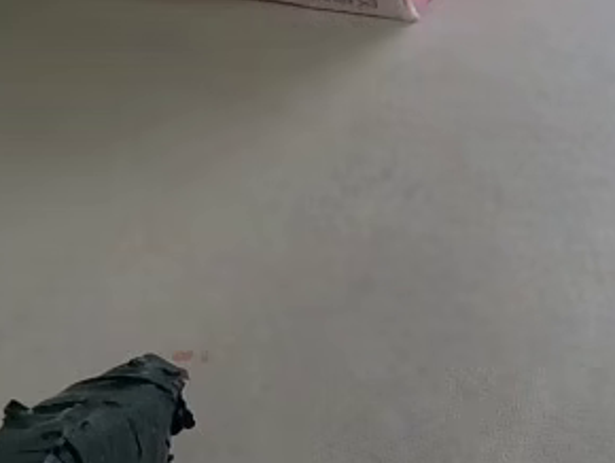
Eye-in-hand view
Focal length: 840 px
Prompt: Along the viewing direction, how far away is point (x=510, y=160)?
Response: 199 millimetres

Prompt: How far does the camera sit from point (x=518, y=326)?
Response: 160 millimetres

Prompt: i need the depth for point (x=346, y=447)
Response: 144 millimetres

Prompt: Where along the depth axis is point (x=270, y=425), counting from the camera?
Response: 149 millimetres

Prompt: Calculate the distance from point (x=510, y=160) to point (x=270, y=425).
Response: 90 millimetres

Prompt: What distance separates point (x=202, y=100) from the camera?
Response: 232 millimetres

